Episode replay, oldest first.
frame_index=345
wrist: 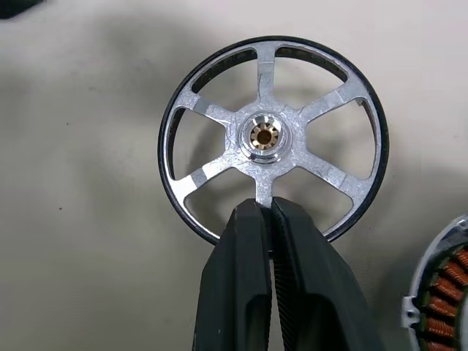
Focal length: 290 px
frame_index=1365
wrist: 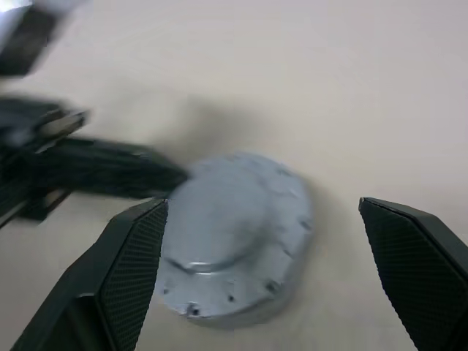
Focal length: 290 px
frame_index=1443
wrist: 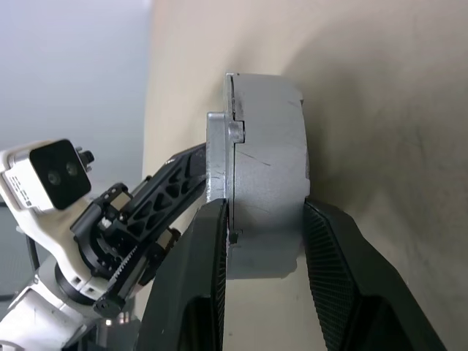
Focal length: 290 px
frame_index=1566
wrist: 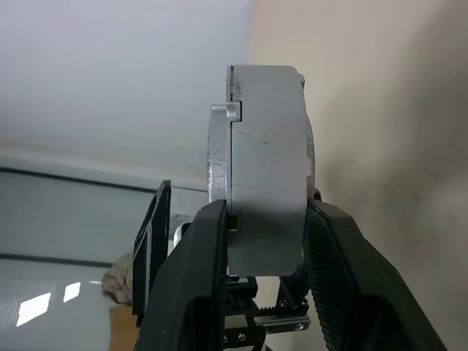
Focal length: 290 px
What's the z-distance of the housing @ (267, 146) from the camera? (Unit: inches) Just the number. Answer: 3.6
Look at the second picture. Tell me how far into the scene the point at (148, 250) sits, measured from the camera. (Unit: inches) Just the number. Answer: 3.1
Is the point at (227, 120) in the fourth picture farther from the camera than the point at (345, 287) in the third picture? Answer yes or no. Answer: yes
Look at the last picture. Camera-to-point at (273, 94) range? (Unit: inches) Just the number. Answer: 3.9
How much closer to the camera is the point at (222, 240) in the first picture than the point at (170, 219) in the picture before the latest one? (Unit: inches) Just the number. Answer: 3.7
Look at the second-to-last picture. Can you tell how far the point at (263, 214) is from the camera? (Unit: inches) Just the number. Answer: 3.6
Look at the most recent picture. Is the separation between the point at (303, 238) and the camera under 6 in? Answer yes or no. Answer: yes
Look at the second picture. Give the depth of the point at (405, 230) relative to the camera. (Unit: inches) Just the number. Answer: 3.0
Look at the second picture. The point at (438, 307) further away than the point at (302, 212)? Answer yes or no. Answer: no
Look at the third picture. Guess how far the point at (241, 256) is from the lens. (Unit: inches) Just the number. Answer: 3.9
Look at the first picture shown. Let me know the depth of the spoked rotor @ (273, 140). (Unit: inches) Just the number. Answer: 3.8
